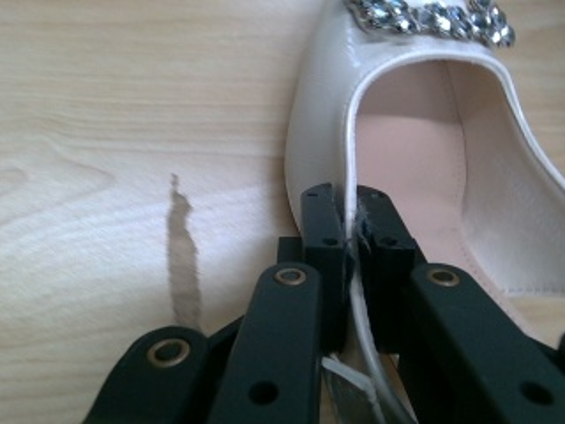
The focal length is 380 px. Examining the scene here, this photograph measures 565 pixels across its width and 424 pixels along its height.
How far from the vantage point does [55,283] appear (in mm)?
118

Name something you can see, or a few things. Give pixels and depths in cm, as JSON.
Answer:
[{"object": "shoe", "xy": [422, 166], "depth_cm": 15.7}]

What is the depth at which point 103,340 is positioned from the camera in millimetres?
118

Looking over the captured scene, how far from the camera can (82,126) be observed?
12.9 centimetres

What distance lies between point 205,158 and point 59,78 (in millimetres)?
54

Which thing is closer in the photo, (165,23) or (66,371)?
(66,371)

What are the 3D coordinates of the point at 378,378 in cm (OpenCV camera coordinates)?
(2.0, 3.4, 7.6)

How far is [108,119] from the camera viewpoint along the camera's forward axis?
0.432 ft

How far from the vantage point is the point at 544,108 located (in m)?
0.183

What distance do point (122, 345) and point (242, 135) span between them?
0.080 metres

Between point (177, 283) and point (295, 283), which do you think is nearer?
point (295, 283)

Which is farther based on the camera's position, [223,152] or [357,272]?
[223,152]

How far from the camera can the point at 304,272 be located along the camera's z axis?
7.5 cm

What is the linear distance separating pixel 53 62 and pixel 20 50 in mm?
10

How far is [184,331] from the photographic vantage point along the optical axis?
0.064m

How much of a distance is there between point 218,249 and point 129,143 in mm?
47

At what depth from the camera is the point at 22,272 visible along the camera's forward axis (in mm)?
117

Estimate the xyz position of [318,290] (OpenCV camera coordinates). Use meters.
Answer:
(0.007, 0.014, 0.070)
